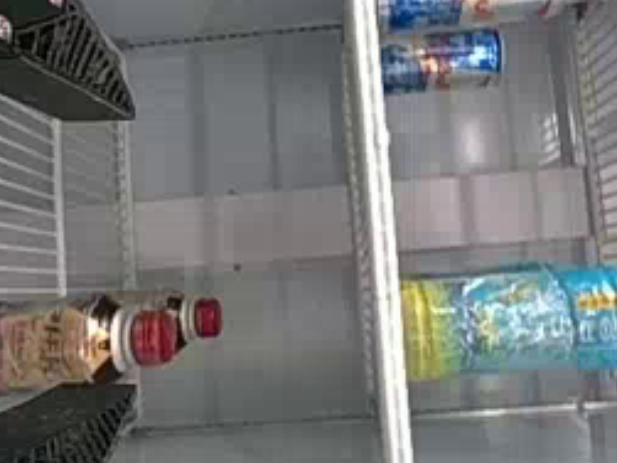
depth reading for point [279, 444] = 21.0 inches
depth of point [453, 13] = 14.0 inches
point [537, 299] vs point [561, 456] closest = point [537, 299]
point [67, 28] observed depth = 5.7 inches
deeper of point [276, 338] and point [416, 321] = point [276, 338]
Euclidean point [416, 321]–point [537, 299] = 3.1 inches
